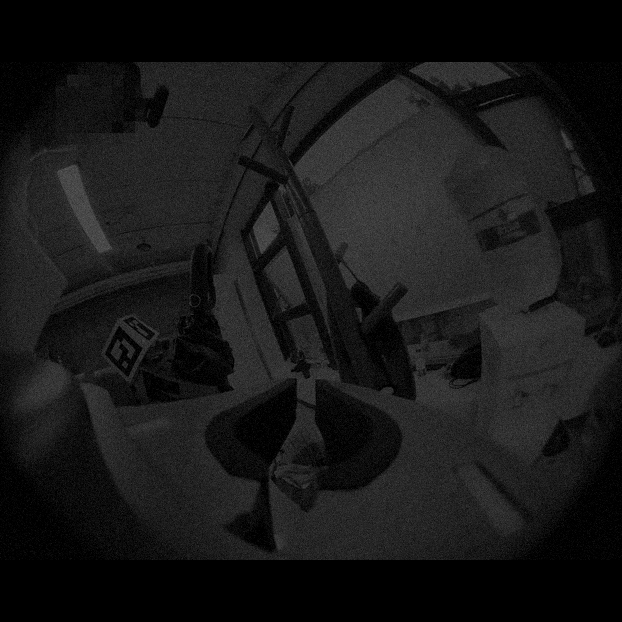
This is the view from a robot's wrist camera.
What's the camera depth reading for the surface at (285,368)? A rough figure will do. The depth is 186 cm.
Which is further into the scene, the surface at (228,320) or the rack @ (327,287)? The surface at (228,320) is more distant.
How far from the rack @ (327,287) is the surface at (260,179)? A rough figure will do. Around 187 cm, point to point.
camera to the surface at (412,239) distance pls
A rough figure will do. The surface at (412,239) sits about 75 cm away.
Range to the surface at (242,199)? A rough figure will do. About 154 cm from the camera.
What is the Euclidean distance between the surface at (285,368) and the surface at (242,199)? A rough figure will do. About 226 cm, straight-line.
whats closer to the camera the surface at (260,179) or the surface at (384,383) Pretty sure it's the surface at (384,383).
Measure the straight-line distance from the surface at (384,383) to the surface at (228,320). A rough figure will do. Straight line: 188 cm.
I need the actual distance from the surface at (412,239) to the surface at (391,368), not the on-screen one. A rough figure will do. Roughly 91 cm.
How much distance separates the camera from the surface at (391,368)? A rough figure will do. About 21 cm from the camera.
